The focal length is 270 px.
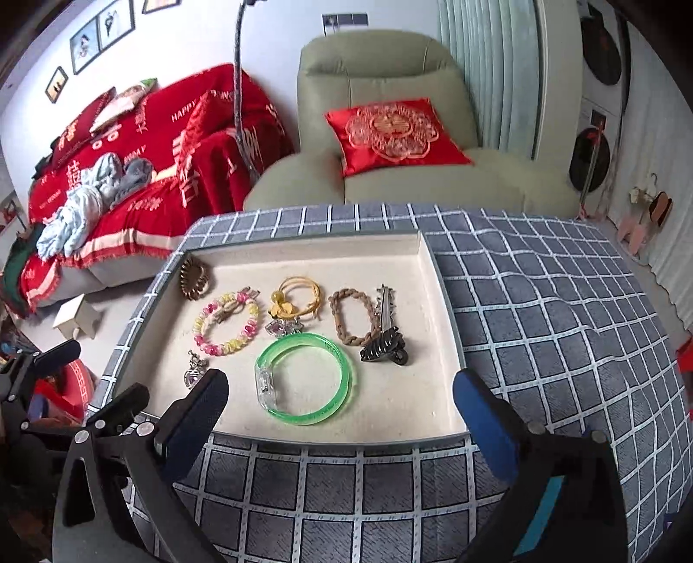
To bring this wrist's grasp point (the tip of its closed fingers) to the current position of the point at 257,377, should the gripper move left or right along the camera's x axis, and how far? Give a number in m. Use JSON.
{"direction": "left", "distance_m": 0.064}

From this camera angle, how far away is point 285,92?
114.7 cm

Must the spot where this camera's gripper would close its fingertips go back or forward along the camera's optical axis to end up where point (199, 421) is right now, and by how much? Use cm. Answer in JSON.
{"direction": "back", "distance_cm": 5.0}

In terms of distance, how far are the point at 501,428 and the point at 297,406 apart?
0.504ft

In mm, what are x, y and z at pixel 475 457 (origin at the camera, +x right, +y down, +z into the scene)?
(96, 114, 145)

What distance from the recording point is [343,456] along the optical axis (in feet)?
0.53

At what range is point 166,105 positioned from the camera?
94.0 centimetres

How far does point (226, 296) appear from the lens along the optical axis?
0.841 feet

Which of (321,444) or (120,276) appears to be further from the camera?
(120,276)

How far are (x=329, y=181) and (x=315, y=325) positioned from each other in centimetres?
52.9

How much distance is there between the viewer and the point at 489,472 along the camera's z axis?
0.14 m

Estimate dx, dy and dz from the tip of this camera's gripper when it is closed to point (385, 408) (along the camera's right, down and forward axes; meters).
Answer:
(0.032, 0.045, 0.051)

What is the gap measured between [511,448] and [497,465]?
0.01 metres

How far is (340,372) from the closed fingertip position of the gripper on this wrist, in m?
0.08

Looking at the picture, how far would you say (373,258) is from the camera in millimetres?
294

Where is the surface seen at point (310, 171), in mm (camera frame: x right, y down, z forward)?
(-80, -344, 678)

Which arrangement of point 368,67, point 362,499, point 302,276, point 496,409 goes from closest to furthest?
point 496,409
point 362,499
point 302,276
point 368,67

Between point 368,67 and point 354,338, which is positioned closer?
point 354,338

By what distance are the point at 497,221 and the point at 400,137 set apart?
0.54 meters

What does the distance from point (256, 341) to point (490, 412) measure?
0.661ft

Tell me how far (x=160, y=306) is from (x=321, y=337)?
18.6cm

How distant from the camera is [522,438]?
0.06 m

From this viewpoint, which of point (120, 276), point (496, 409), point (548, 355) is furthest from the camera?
point (120, 276)

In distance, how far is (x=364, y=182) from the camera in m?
0.67

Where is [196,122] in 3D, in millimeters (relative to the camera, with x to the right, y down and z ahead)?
(-520, -629, 714)

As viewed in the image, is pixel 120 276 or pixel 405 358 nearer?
pixel 405 358

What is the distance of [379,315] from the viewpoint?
0.769ft
